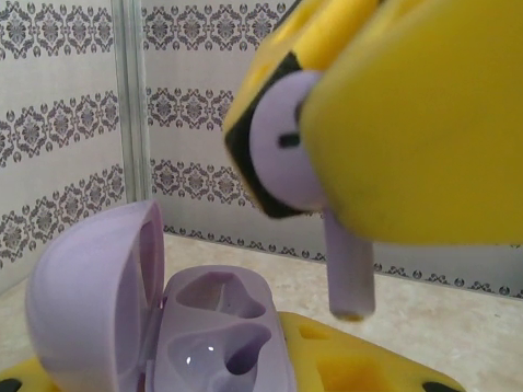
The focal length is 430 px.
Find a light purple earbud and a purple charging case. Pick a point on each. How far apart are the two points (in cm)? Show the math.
Light purple earbud: pixel (297, 160), depth ≈ 4.9 cm
Purple charging case: pixel (219, 367), depth ≈ 6.4 cm
Gap across the image ≈ 3.1 cm
Depth gap = 6.4 − 4.9 = 1.5 cm
Straight-line distance = √(gap across the image² + depth gap²) = √(3.1² + 1.5²) = 3.4 cm
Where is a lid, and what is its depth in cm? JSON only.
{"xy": [89, 319], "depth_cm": 5.2}
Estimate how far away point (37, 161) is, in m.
0.612
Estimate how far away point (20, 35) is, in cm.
55.9
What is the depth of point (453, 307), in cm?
54.0
